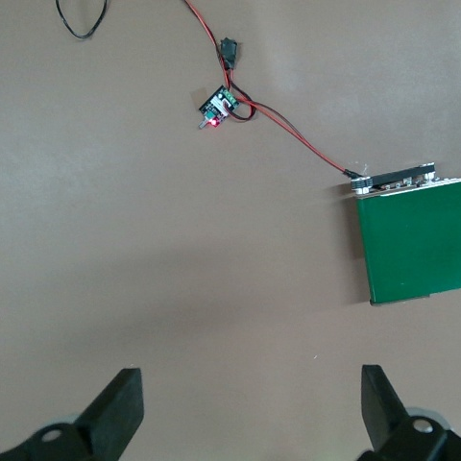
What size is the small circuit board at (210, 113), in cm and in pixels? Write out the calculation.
Actual size ≈ 6.6 cm
Edge pixels: (198, 126), (231, 94)
Apparent size = √((231 - 198)² + (126 - 94)²) = 46 px
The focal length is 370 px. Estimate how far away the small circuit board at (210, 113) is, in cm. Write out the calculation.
Distance = focal length · actual size / apparent size = 370 · 6.6 / 46 = 53.1 cm
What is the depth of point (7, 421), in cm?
63.3
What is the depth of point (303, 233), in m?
0.573
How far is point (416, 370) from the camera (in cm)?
61.4
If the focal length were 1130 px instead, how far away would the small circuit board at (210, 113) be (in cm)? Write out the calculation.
Distance = focal length · actual size / apparent size = 1130 · 6.6 / 46 = 162.1 cm
